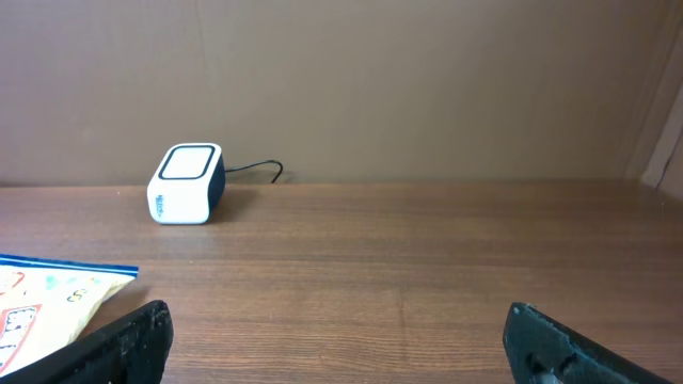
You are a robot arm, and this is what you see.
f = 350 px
range to point [619, 148] (millimeters) = 597
line length point [494, 174] to point [649, 175] (millimeters) = 265
spatial distance point [430, 340] to point [527, 358] (millimeters) = 249
range to point [494, 174] (millimeters) = 625
camera depth of point [65, 170] (millimeters) = 642
camera depth of point [430, 340] (millimeters) = 311
distance camera to point [527, 358] (millimeters) = 83
